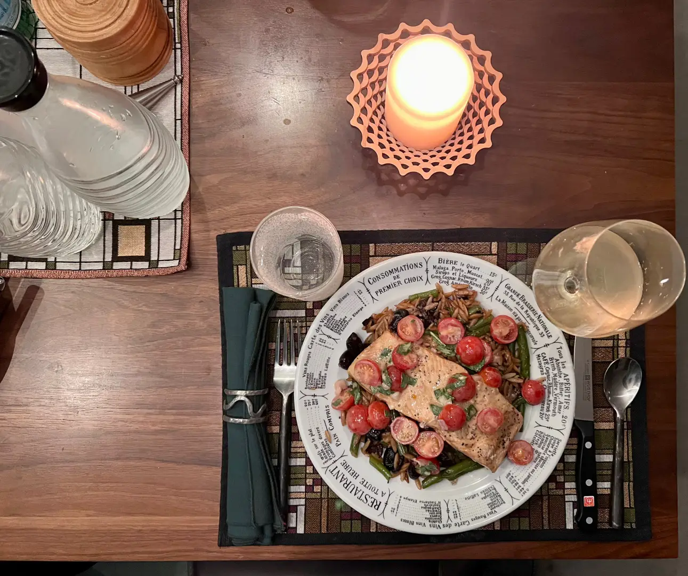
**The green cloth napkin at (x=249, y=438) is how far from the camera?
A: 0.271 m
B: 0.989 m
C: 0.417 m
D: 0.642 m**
D

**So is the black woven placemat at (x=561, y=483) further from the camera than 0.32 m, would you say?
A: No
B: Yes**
B

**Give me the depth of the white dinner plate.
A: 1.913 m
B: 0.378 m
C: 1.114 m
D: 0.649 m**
D

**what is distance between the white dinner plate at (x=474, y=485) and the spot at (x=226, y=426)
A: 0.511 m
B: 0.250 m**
B

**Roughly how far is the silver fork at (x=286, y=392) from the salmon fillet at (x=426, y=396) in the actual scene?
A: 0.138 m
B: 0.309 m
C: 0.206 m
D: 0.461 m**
A

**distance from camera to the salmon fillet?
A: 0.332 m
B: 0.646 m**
B

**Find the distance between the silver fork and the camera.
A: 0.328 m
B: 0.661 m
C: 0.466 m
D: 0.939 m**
B

